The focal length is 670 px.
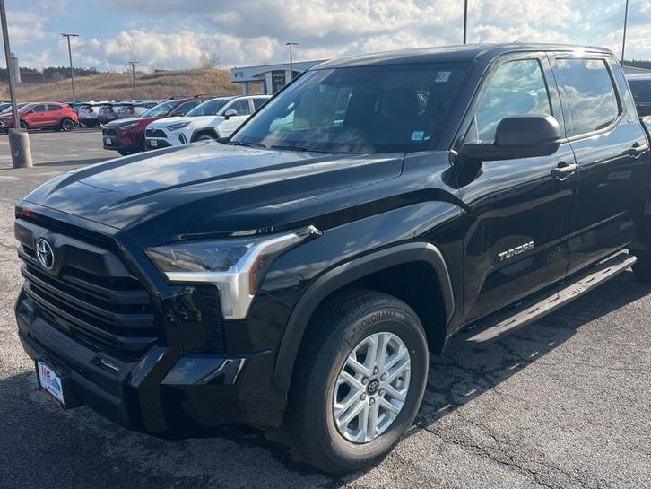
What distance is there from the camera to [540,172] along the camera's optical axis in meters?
3.76

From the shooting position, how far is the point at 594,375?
13.2 ft

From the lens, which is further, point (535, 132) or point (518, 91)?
point (518, 91)

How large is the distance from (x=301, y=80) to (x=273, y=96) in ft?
0.98

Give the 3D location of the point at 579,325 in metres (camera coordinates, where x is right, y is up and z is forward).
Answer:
(1.88, -0.60, 4.86)

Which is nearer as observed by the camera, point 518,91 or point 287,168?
point 287,168

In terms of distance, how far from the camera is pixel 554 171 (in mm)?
3852

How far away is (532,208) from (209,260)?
202 cm

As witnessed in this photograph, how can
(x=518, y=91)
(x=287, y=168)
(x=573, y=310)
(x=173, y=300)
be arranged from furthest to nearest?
1. (x=573, y=310)
2. (x=518, y=91)
3. (x=287, y=168)
4. (x=173, y=300)

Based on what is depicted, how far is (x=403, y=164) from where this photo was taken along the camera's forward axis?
3.13m

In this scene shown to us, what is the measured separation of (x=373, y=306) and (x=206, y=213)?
0.82 m

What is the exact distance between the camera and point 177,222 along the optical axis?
2534 millimetres

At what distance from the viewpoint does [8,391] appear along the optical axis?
404 cm

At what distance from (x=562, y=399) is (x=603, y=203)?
4.63 ft

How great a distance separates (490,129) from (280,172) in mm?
1279

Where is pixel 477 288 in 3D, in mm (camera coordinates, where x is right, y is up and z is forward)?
(791, -229, 3439)

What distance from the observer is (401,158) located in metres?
3.18

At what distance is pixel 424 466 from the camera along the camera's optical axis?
312 centimetres

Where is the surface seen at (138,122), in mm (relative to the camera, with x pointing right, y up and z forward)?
(-5252, 3427, 18912)

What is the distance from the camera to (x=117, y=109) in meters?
39.3

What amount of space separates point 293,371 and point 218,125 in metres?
14.4

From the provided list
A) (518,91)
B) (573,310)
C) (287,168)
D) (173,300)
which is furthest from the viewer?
(573,310)

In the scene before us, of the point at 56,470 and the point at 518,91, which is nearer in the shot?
the point at 56,470
